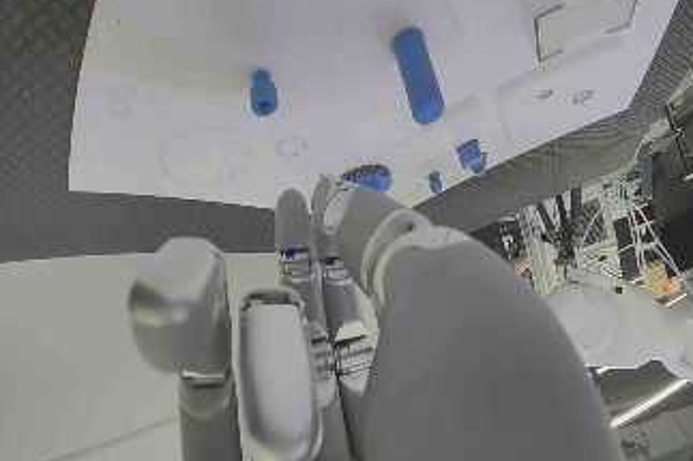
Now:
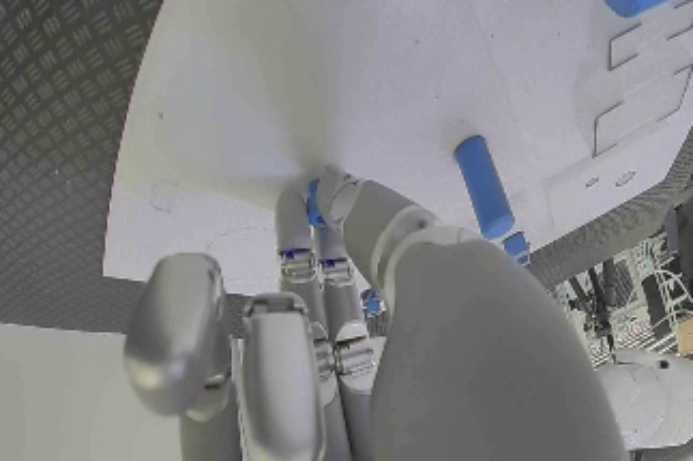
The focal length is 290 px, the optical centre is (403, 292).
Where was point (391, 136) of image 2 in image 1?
[328, 29]
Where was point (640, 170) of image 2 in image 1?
[597, 90]
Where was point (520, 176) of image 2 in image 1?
[466, 78]
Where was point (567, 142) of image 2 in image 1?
[513, 46]
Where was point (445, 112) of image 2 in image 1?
[379, 6]
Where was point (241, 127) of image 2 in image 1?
[189, 27]
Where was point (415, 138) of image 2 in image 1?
[352, 31]
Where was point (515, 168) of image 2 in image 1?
[460, 68]
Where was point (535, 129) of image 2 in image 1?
[476, 29]
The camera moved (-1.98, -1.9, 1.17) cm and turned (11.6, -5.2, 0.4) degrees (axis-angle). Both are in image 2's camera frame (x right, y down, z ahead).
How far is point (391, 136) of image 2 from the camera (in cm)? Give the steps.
In image 1: (328, 29)
Lens distortion: too large to triangulate
Depth by eye: about 12.5 cm
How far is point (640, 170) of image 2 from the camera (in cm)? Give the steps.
In image 1: (597, 90)
Lens distortion: too large to triangulate
Depth by eye: about 21.7 cm
